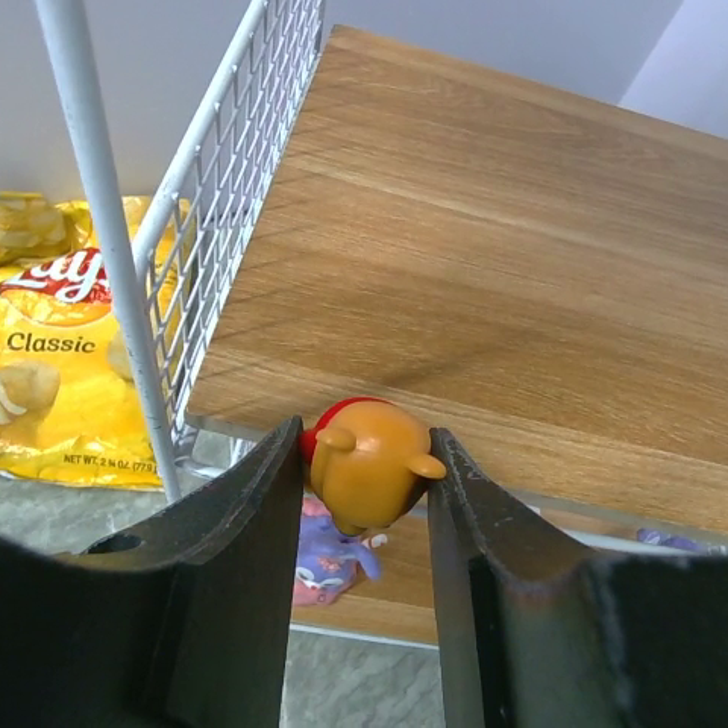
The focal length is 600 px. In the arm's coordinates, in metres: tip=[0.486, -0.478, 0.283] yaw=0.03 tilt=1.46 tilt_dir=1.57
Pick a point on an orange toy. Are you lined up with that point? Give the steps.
Orange toy: pixel (367, 455)
Spot straight below the gripper: (370, 438)
Error right in the image ~ -0.005 m
Error up in the image ~ -0.016 m
Image right, in the arm's axes = (cos(yaw), sin(yaw)) = (cos(0.03), sin(0.03)) = (1.000, 0.030)
Image up, in the arm's axes = (-sin(yaw), cos(yaw)) = (-0.030, 1.000)
Move = error right * image right + error up * image up = -0.005 * (1.000, 0.030) + (-0.016) * (-0.030, 1.000) = (-0.005, -0.016) m
Goal = tip + move = (0.486, -0.478) + (-0.005, -0.016) = (0.481, -0.494) m
Length of the move = sqrt((-0.005)**2 + (-0.016)**2) = 0.017 m
Lined up (within 0.02 m)? 0.017 < 0.02, so yes
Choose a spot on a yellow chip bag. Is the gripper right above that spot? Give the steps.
Yellow chip bag: pixel (23, 390)
Spot straight below the gripper: (370, 438)
Error right in the image ~ -0.175 m
Error up in the image ~ 0.119 m
Image right, in the arm's axes = (cos(yaw), sin(yaw)) = (cos(0.03), sin(0.03)) = (1.000, 0.030)
Image up, in the arm's axes = (-sin(yaw), cos(yaw)) = (-0.030, 1.000)
Move = error right * image right + error up * image up = -0.175 * (1.000, 0.030) + 0.119 * (-0.030, 1.000) = (-0.179, 0.114) m
Goal = tip + move = (0.486, -0.478) + (-0.179, 0.114) = (0.307, -0.364) m
Length of the move = sqrt((-0.179)**2 + 0.114**2) = 0.212 m
Lined up (within 0.02 m)? 0.212 >= 0.02, so no
